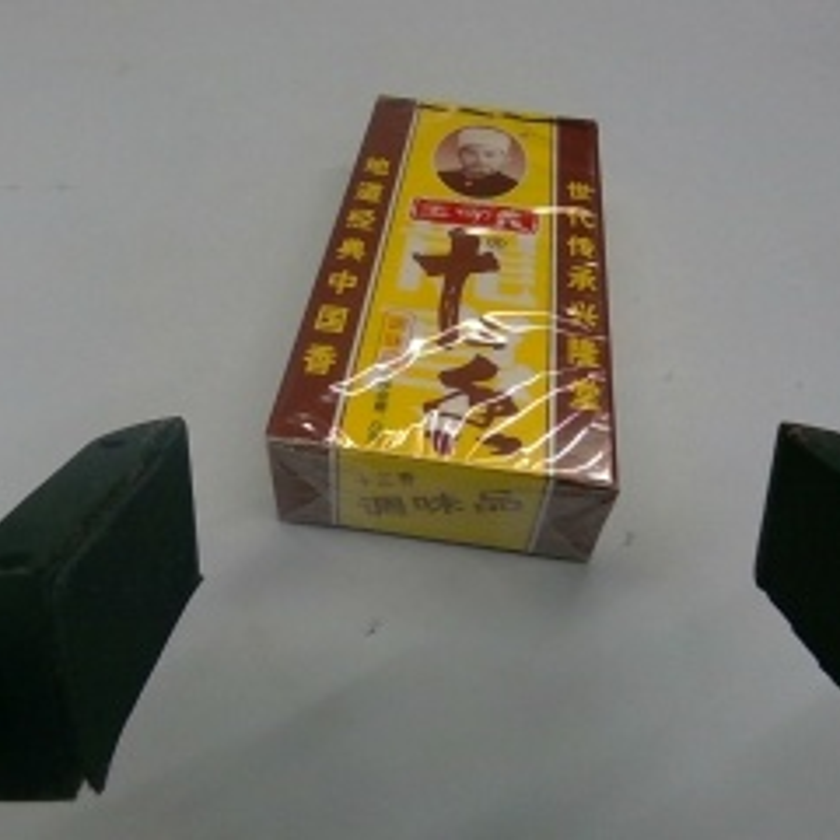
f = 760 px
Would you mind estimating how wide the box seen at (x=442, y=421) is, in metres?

~0.058 m.

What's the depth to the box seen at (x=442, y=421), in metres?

~0.130 m.

